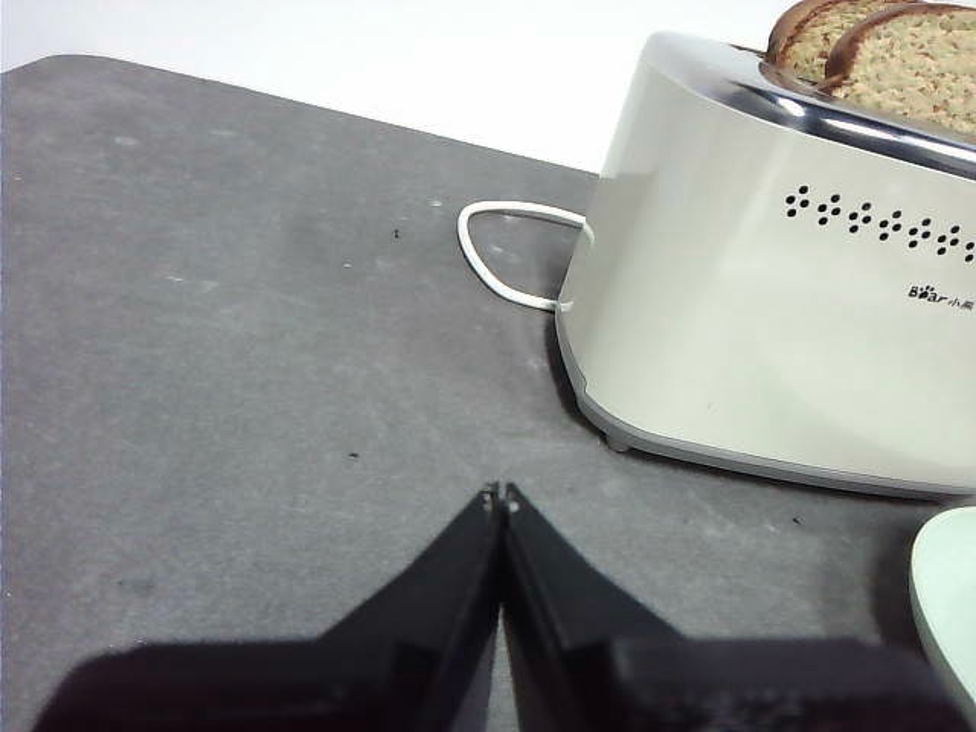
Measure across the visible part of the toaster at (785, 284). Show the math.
Physical span: about 17.7 cm
Edge pixels: (752, 473), (820, 95)
Span in the image = sqrt((820 - 752)^2 + (473 - 95)^2) = 384 px
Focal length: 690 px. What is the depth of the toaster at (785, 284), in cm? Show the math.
Distance from the camera = focal length * physical span / span in the image = 690 * 17.7 / 384 = 31.8 cm
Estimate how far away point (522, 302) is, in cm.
46.2
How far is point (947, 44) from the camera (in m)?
0.337
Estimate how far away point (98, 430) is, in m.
0.283
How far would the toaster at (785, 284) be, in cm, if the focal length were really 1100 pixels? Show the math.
Distance from the camera = focal length * physical span / span in the image = 1100 * 17.7 / 384 = 50.7 cm
